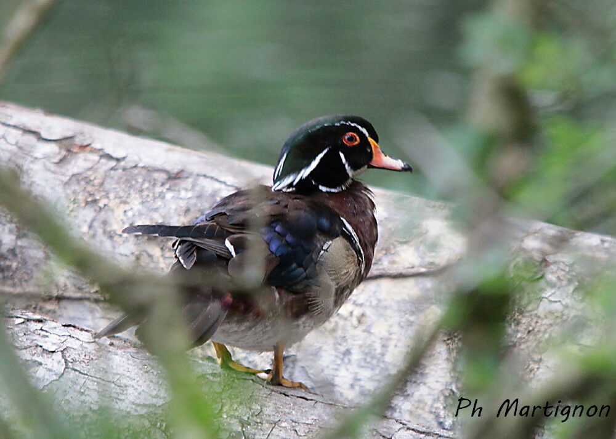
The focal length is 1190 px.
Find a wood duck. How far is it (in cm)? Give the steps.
Pixel: (283, 244)
Edges: (202, 342), (374, 130)
Span in pixels = √((374 - 202)² + (342 - 130)²) = 273 px
Actual span ≈ 24.0 cm
Distance = focal length · actual span / span in pixels = 1190 · 24.0 / 273 = 104.6 cm
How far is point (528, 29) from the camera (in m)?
1.053
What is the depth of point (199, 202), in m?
1.308
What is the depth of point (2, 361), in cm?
59.5
